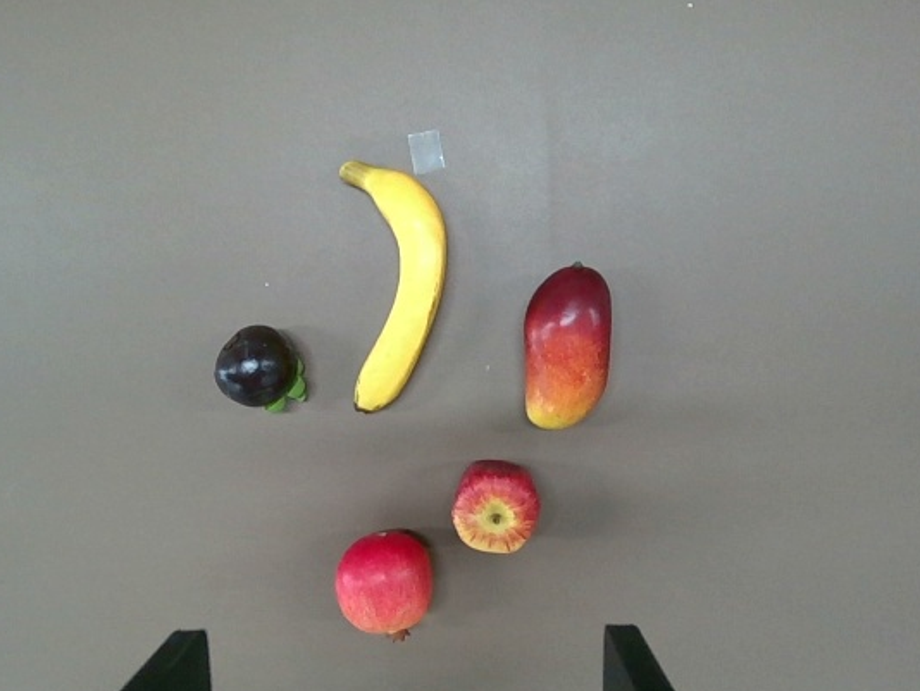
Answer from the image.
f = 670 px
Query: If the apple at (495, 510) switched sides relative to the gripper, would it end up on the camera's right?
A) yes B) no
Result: B)
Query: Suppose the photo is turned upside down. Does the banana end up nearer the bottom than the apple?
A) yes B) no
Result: A)
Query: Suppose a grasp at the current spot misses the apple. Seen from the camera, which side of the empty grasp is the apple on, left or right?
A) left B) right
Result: B)
